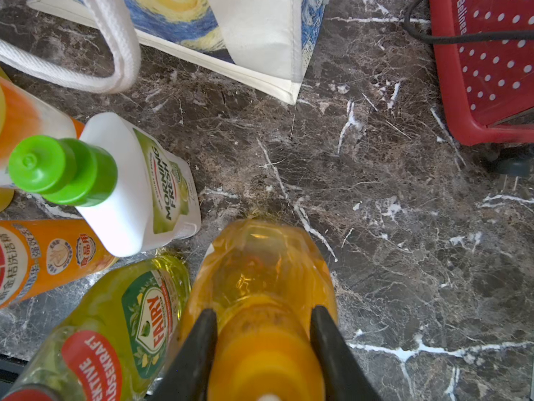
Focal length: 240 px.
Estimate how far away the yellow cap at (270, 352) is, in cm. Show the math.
Real span ≈ 3.0 cm
Edges: (215, 352), (313, 352)
Span in the image = 313 - 215 = 98 px
Depth = focal length × real span / span in the image = 240 × 3.0 / 98 = 7.3 cm
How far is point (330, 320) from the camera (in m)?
0.08
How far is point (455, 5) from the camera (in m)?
0.30
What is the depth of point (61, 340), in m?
0.12
